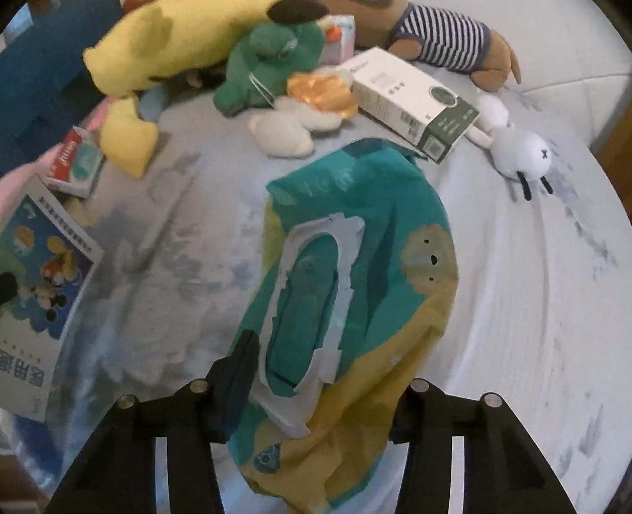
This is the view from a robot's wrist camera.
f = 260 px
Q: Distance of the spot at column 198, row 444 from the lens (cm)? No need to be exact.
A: It's 5 cm away.
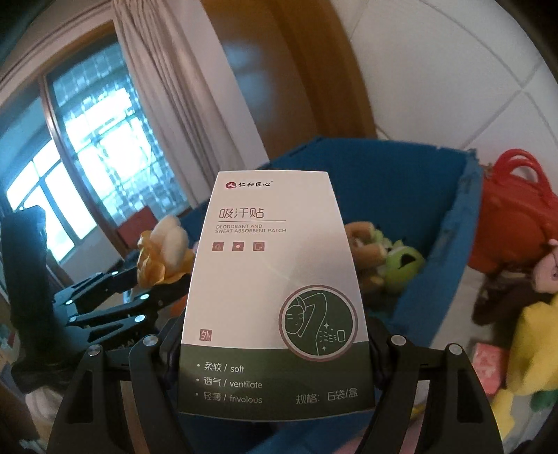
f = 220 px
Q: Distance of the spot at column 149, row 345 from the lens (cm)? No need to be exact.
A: It's 7 cm away.
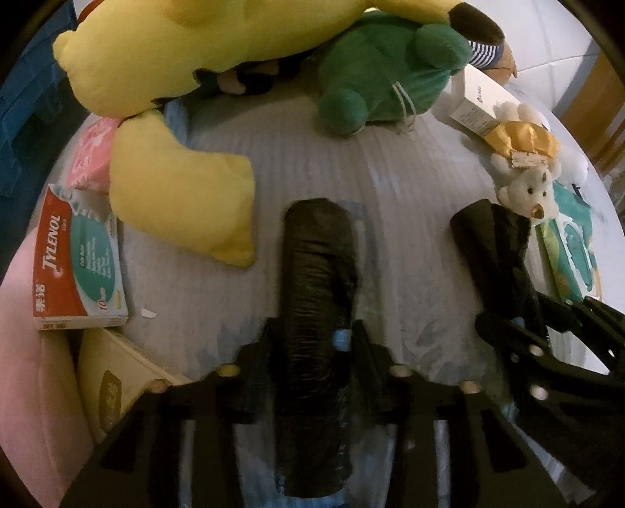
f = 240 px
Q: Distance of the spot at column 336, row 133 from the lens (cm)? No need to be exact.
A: It's 19 cm away.
